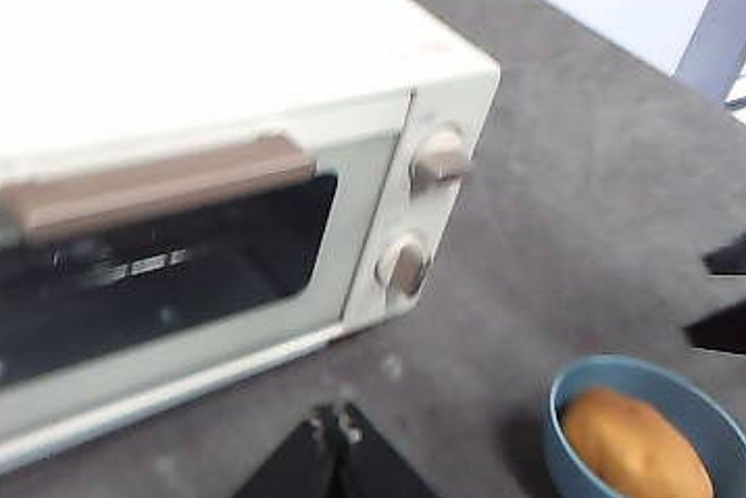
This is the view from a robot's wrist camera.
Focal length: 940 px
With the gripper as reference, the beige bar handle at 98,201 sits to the left.
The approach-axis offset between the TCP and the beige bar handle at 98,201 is 24.4 cm.
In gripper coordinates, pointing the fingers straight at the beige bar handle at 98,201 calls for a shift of 9.2 cm to the left and 4.1 cm down.
